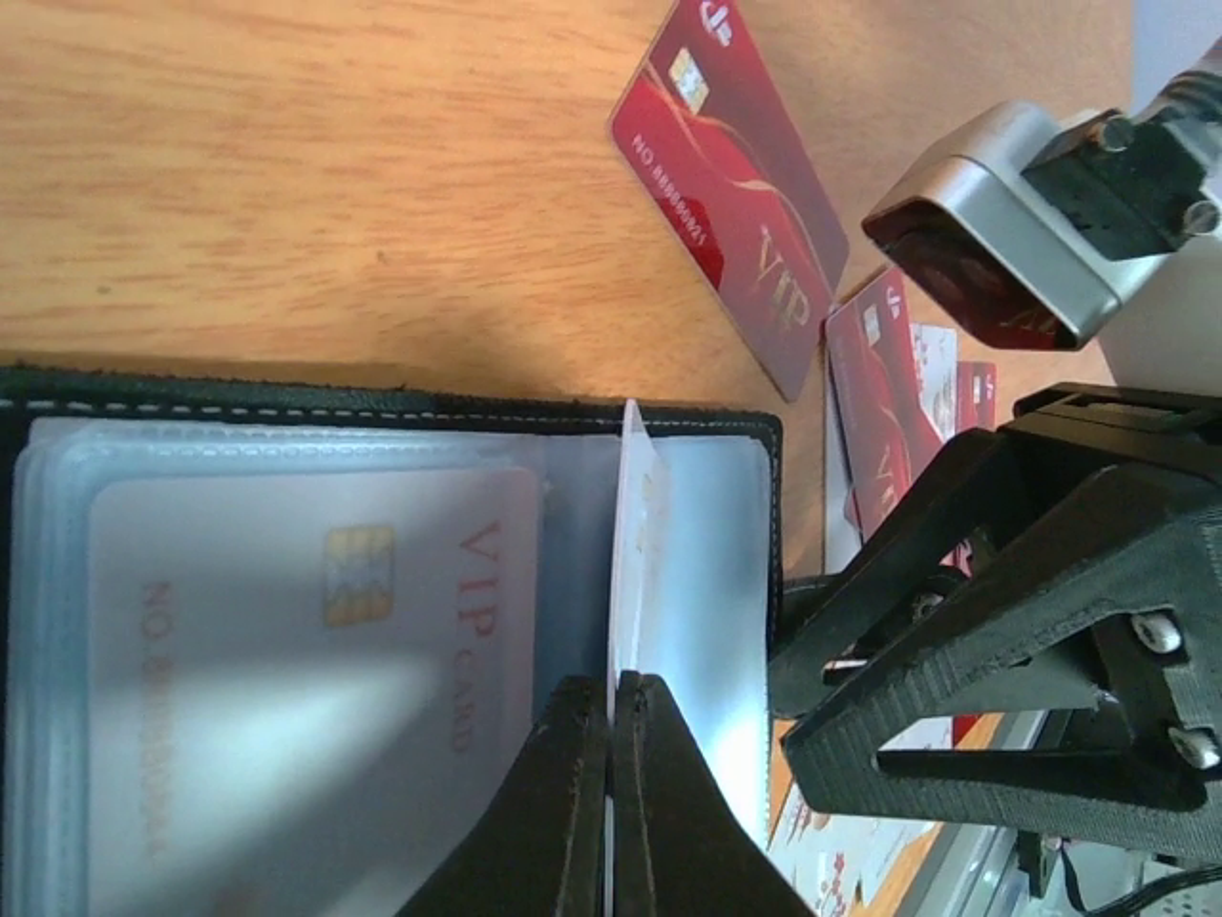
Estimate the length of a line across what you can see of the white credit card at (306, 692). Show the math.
Real span ≈ 5.5 cm
Endpoints: (92, 692), (531, 692)
Apparent span = 531 - 92 = 439 px
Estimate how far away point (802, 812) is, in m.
0.198
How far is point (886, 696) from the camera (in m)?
0.129
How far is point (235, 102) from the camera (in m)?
0.085
